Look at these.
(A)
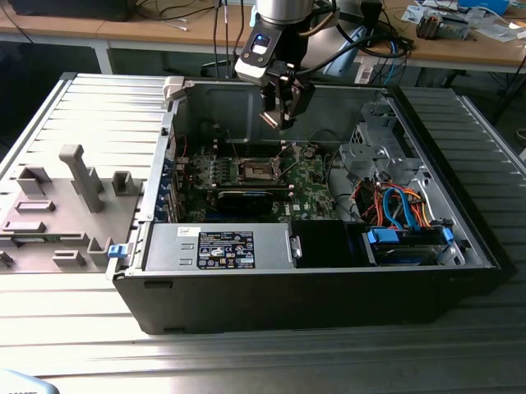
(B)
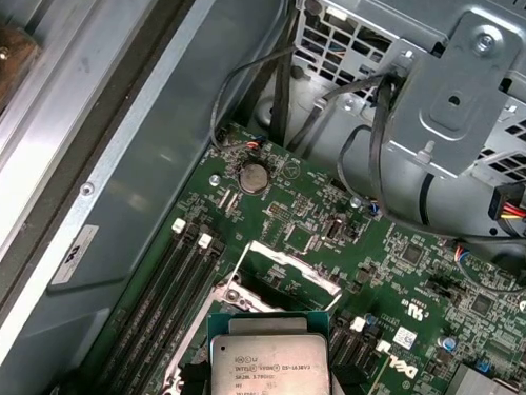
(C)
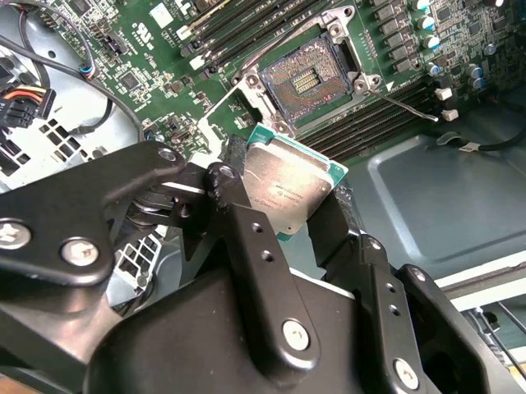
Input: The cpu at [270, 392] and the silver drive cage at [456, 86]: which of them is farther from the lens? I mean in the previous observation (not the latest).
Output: The silver drive cage
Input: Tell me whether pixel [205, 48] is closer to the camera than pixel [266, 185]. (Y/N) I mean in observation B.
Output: Y
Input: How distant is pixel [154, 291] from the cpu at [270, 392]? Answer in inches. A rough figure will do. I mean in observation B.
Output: 6 inches
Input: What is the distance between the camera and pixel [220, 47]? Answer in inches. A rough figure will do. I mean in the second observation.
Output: 9 inches
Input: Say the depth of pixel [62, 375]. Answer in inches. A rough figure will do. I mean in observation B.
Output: 11 inches
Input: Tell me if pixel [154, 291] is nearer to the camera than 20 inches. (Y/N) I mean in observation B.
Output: Y
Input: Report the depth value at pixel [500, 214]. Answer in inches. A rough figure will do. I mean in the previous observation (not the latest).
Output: 10 inches
